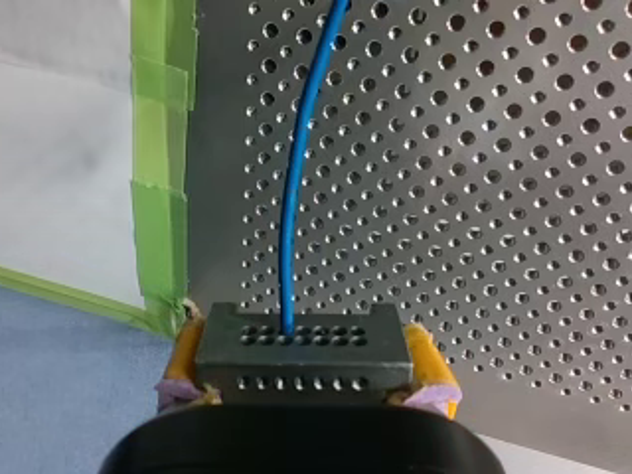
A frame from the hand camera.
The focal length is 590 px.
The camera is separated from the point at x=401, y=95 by 34.4 cm.
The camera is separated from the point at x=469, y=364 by 43.4 cm.
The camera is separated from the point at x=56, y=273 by 51.3 cm.
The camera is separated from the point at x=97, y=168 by 43.3 cm.
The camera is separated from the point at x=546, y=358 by 41.2 cm.
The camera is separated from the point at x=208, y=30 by 35.1 cm.
